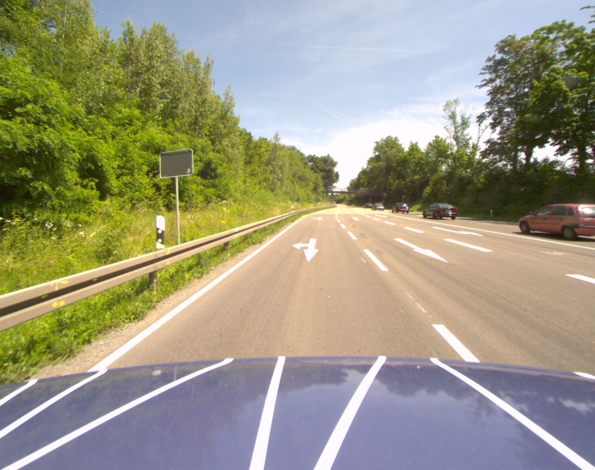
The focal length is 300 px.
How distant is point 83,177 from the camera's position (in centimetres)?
938

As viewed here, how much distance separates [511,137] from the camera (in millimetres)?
27863

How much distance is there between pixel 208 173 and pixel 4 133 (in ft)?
46.8

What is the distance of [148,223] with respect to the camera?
35.3 feet

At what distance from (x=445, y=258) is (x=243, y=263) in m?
5.96

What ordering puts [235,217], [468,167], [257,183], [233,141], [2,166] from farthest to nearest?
[468,167]
[257,183]
[233,141]
[235,217]
[2,166]

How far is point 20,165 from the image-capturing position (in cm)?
615

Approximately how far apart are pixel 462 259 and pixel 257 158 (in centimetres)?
4169

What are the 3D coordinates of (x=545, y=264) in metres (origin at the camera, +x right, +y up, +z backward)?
(6.31, -0.71, -8.09)

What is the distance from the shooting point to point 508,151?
3209 cm

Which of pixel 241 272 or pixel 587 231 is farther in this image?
pixel 587 231

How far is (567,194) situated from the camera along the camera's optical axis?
26273mm

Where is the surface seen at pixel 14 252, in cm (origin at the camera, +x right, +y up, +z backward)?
(-563, -35, -565)

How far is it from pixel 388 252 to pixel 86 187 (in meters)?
10.3

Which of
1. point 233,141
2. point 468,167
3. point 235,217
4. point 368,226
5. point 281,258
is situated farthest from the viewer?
point 468,167

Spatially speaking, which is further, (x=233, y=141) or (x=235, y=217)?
(x=233, y=141)

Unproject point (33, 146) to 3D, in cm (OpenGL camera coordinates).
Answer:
(-577, 192, -602)

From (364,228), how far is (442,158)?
5108 centimetres

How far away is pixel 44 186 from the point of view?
21.8 feet

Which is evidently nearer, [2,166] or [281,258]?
[2,166]

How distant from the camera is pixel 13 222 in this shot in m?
6.79

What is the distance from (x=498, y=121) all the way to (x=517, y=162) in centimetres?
1258

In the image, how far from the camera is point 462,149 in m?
48.8
